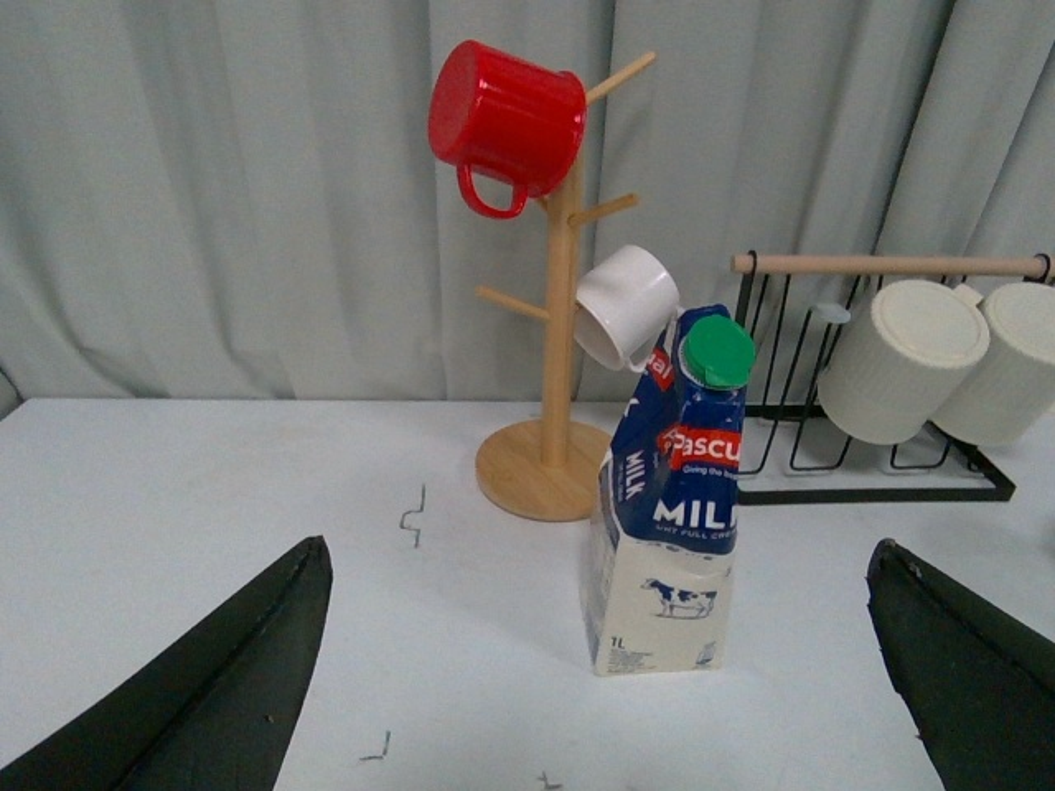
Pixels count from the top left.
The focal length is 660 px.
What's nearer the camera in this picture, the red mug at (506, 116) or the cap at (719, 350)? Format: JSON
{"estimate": "cap"}
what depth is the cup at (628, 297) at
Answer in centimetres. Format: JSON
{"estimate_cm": 46.3}
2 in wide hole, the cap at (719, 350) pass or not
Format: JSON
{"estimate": true}
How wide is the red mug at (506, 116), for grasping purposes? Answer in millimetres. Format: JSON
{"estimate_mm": 86}
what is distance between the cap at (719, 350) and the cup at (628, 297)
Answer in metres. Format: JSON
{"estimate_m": 0.189}
